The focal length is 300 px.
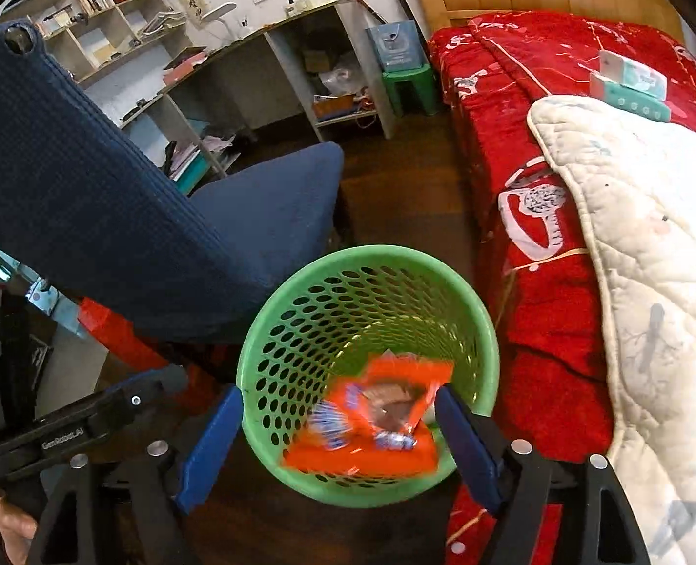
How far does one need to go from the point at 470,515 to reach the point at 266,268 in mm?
380

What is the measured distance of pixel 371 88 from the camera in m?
1.196

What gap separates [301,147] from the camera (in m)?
1.667

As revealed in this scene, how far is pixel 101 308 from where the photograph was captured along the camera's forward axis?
1.751 feet

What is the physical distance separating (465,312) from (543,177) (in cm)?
21.7

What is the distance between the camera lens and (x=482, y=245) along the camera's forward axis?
0.464m

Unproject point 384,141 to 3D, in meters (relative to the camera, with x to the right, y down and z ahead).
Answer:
(0.186, -0.712, 1.392)

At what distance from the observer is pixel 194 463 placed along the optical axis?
0.211ft

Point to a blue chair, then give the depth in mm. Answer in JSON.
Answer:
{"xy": [93, 211], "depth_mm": 189}

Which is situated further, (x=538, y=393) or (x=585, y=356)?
(x=538, y=393)

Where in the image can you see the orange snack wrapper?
[367,431]

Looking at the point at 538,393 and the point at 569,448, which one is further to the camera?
the point at 538,393

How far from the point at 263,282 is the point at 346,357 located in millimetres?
209

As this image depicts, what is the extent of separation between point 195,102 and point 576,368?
2.332m

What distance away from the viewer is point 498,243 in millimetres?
361

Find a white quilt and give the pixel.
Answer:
(655, 270)

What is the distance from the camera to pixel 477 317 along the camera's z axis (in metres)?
0.252

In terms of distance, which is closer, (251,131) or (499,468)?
(499,468)

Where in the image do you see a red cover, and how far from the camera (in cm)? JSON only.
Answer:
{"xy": [533, 280], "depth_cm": 25.7}

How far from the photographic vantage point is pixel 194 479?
0.061m

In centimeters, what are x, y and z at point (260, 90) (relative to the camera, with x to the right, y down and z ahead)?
(-57.0, -132.4, 168.4)
